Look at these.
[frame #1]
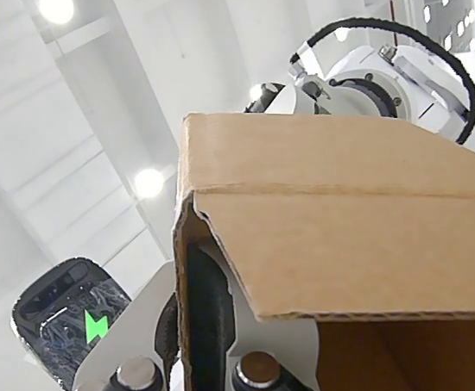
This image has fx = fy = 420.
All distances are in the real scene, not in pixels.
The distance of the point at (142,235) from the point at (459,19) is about 7.38 m.
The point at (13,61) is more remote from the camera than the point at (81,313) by 2.88 m.
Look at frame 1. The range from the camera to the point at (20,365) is 3.42 m.
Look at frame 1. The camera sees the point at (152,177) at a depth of 4.52 m.
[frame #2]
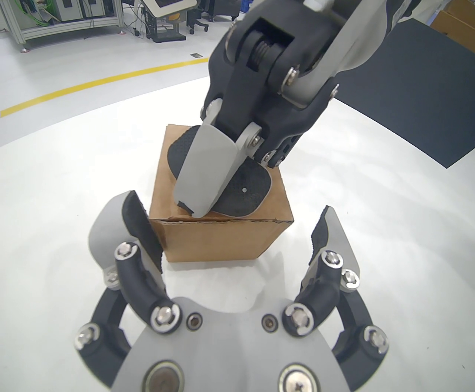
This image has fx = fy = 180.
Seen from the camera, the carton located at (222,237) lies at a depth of 0.12 m.
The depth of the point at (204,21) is 3.07 m.
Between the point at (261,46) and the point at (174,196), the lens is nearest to the point at (261,46).
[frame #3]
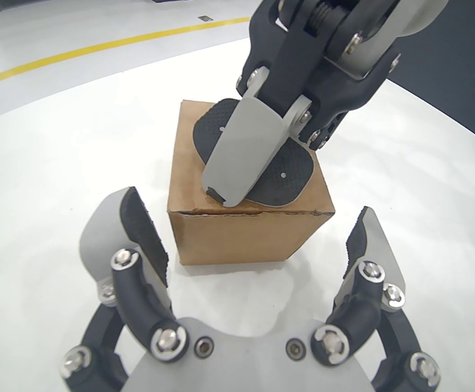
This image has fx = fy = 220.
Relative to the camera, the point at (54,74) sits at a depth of 1.28 m.
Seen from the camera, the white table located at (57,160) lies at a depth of 0.20 m.
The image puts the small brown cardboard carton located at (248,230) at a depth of 0.12 m.
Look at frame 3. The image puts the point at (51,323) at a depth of 0.13 m.
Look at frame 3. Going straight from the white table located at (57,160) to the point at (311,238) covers 0.24 m.
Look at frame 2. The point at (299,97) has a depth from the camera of 0.07 m.
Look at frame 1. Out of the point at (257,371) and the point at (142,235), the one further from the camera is the point at (142,235).
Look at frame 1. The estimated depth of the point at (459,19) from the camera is 8.22 m.
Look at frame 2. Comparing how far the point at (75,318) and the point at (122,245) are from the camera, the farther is the point at (75,318).
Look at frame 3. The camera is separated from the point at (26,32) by 1.51 m.
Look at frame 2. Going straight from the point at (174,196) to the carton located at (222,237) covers 0.04 m.
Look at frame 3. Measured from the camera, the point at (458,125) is 0.36 m away.
